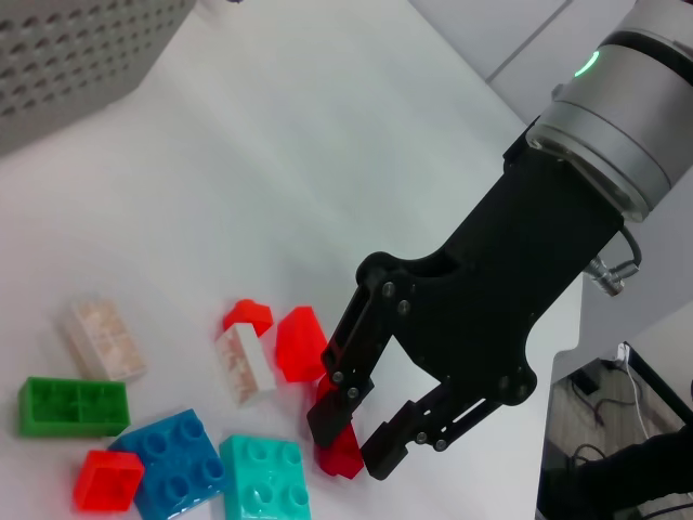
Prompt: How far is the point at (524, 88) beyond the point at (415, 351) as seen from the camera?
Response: 0.611 metres

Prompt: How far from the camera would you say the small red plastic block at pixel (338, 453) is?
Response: 0.270 metres

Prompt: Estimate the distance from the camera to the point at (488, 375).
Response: 0.245 metres

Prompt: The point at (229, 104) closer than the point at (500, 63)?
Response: yes

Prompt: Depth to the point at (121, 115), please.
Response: 0.328 metres

